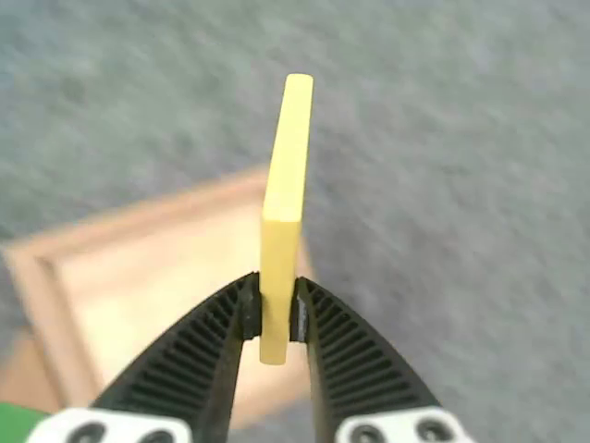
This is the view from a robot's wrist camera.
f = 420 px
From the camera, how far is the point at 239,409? about 22.6 cm
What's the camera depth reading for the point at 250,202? about 22.0 cm
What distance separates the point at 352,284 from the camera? about 24.6 cm
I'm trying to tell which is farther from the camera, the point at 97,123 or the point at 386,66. the point at 386,66
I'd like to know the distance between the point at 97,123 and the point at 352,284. about 16.0 cm
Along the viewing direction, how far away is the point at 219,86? about 21.7 cm
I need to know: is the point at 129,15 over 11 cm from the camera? yep
